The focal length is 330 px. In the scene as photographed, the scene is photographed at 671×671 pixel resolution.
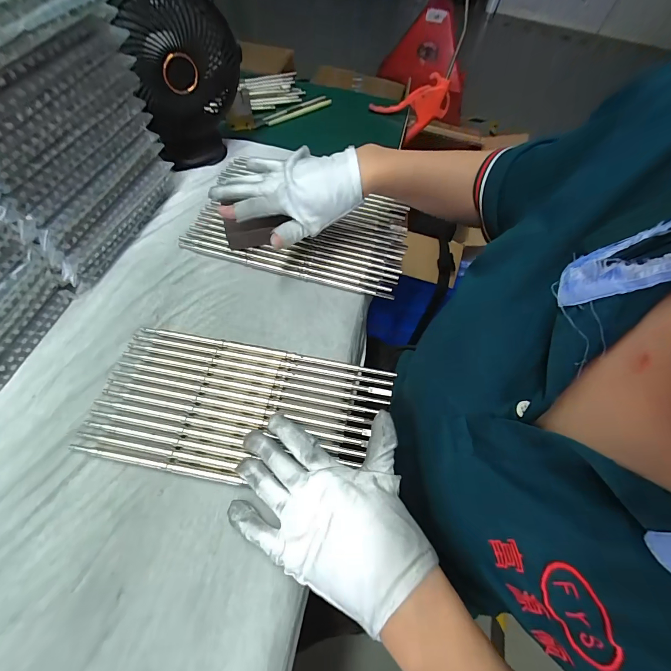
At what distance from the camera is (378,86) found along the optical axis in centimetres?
131.9

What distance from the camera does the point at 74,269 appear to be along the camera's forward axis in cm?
34.1

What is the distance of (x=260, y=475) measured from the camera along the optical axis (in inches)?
10.29

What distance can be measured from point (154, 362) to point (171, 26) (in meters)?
0.354

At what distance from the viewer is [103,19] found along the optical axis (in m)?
0.300

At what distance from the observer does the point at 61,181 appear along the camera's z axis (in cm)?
30.1

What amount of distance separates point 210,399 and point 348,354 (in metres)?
0.139

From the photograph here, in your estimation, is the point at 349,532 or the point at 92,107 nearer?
the point at 349,532

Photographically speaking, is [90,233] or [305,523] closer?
[305,523]

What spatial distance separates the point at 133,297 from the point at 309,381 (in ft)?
0.714

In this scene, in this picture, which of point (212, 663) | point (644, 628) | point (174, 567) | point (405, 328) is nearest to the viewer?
point (644, 628)

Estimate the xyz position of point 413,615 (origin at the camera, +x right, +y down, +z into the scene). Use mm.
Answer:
(44, 158, 187)

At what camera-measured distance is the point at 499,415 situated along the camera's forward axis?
218mm

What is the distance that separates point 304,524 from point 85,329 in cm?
29.3

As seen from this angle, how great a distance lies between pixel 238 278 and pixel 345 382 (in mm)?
177

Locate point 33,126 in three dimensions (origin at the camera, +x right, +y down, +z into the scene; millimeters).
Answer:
(-242, -168, 265)

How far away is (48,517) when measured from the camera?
0.853 ft

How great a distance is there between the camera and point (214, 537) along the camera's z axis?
259mm

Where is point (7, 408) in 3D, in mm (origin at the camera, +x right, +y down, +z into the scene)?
(-299, 67, 301)

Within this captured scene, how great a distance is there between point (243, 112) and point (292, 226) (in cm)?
29.6

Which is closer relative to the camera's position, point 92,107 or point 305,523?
point 305,523

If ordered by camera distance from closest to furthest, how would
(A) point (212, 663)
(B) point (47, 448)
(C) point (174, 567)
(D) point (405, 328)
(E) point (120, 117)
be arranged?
(A) point (212, 663), (C) point (174, 567), (B) point (47, 448), (E) point (120, 117), (D) point (405, 328)

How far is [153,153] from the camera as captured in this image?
0.404 m
